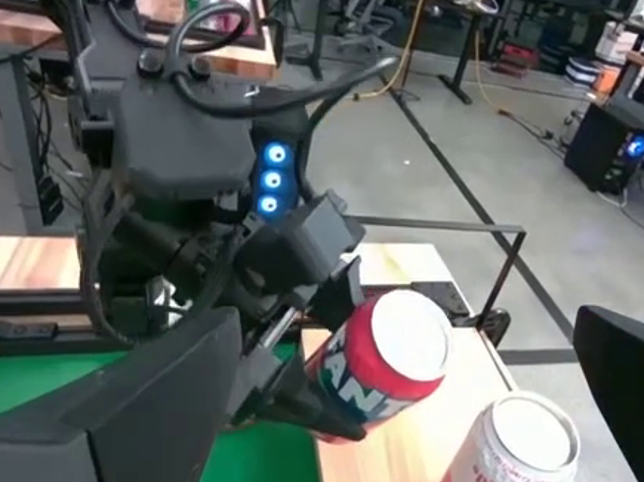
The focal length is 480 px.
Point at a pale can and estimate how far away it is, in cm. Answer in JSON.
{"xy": [517, 459], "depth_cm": 26.9}
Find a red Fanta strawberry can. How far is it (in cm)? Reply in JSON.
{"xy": [379, 361], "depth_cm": 25.4}
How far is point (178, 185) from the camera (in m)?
0.212
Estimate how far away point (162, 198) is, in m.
0.214
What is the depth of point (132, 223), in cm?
27.1
